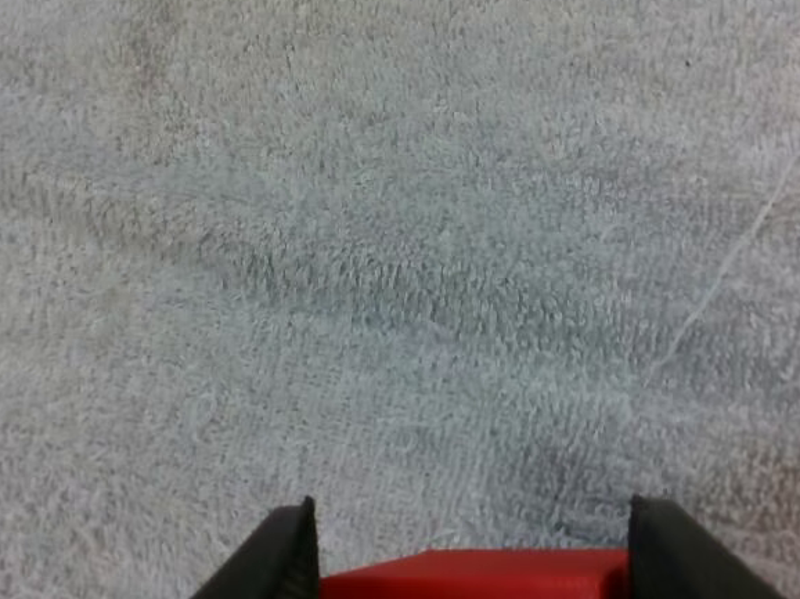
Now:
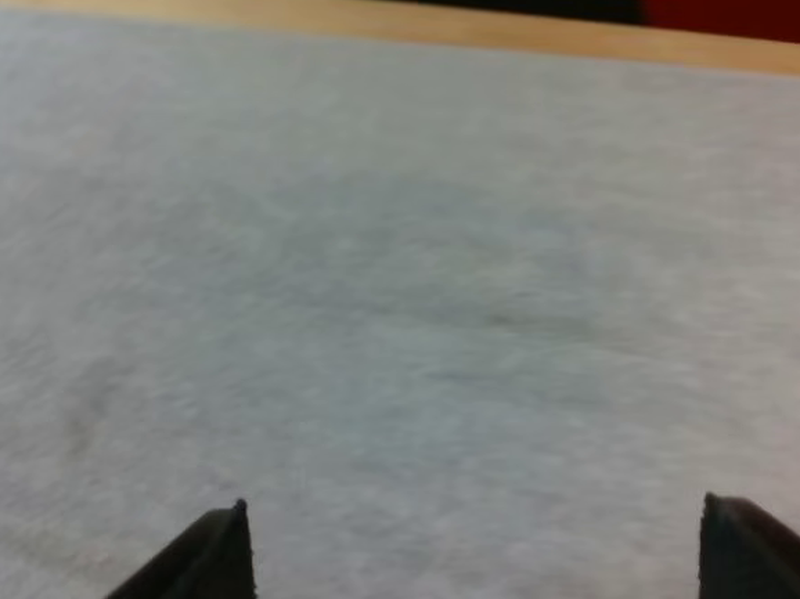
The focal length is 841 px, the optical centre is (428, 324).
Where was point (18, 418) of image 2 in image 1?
[61, 53]
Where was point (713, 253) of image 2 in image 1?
out of view
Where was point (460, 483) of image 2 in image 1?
[780, 88]
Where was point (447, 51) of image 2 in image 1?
out of view
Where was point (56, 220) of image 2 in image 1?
out of view
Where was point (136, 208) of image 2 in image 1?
out of view
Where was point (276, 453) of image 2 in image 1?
[440, 68]
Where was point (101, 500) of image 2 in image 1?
[184, 161]
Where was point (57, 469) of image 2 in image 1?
[119, 122]
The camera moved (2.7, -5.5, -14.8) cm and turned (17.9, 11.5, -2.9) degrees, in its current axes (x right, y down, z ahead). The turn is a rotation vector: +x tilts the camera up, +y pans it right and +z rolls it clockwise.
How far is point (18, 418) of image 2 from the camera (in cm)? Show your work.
Same point in image 1: (61, 53)
Lens distortion: small
With the camera's turn undone = (61, 53) rotated by (-17.9, -11.5, 2.9) degrees = (-126, 287)
Shift in x = -126 - 18 = -144 px
Pixels from centre = -126 - 428 = -554 px
Depth = (focal length * move right - pixels from centre * move ahead) / shift = (841 * 2.7 - (-554) * (-14.8)) / (-144) = (2270.7 - 8199.2) / (-144) = -5928.5 / (-144) = 41.2 cm
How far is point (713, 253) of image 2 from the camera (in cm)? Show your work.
Same point in image 1: out of view, so can't triangulate
Depth by eye ~ 41.4 cm
